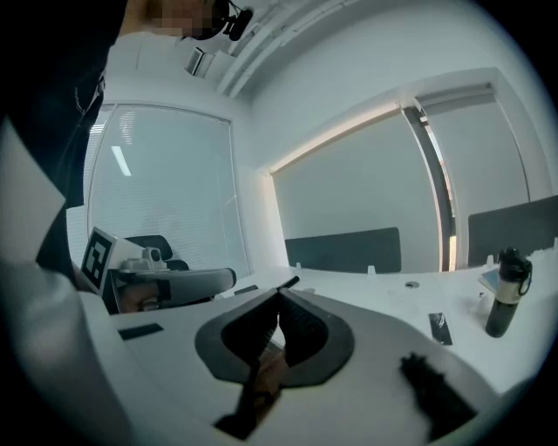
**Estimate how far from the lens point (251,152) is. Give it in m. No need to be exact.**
1.30

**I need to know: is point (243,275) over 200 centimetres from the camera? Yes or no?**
No.

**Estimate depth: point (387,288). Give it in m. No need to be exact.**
0.45

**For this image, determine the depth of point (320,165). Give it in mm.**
966

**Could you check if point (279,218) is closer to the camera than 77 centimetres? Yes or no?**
No.

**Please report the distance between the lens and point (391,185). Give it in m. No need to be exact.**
0.64

